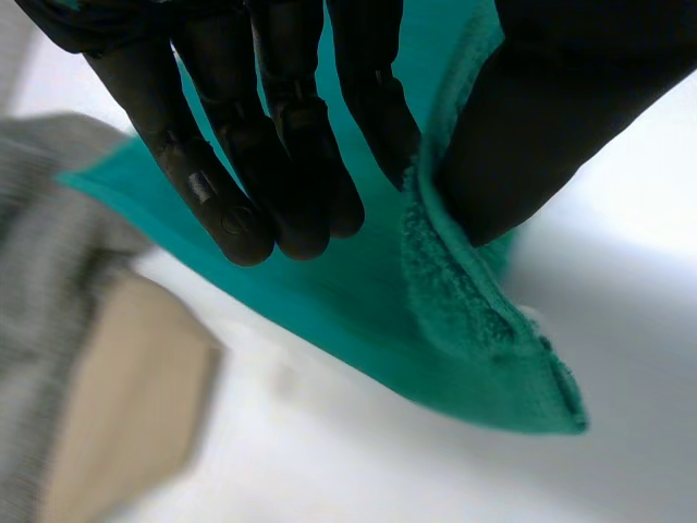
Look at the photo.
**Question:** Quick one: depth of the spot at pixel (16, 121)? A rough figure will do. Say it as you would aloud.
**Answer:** three hundred sixty-nine millimetres

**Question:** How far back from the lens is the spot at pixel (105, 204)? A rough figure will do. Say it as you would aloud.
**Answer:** two hundred ninety-three millimetres

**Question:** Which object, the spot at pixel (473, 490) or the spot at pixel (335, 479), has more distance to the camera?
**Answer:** the spot at pixel (335, 479)

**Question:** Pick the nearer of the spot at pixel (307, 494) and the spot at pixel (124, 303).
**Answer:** the spot at pixel (307, 494)

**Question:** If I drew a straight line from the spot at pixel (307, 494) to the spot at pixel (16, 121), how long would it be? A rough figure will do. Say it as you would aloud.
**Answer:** three hundred ninety-five millimetres

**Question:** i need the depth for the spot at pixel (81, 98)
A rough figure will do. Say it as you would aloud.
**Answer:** four hundred thirty-four millimetres

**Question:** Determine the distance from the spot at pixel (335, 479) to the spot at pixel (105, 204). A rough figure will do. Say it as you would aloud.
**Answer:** two hundred thirty-six millimetres

